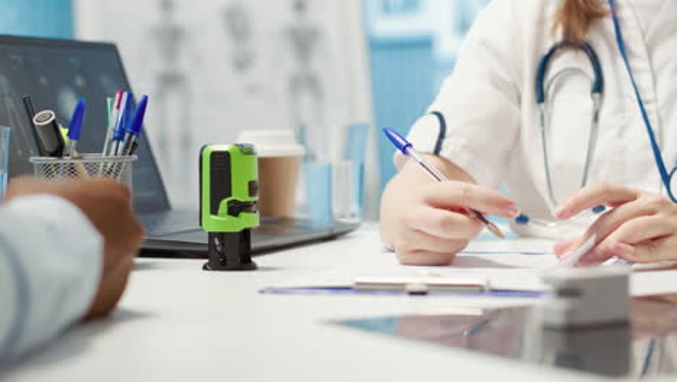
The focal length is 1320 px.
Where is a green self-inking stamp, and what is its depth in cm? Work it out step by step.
Position in the image: (229, 204)
Endpoints: (227, 145), (230, 269)
Span in pixels = sqrt((230 - 227)^2 + (269 - 145)^2) = 124 px
Real span: about 9.0 cm
Distance = focal length * real span / span in pixels = 1320 * 9.0 / 124 = 95.8 cm
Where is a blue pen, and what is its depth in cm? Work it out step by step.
Position in the image: (434, 174)
Endpoints: (384, 129), (504, 238)
Span in pixels = sqrt((504 - 384)^2 + (238 - 129)^2) = 162 px
Real span: about 13.1 cm
Distance = focal length * real span / span in pixels = 1320 * 13.1 / 162 = 106.7 cm
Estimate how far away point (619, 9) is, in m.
1.245
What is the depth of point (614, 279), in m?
0.748
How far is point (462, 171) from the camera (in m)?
1.192
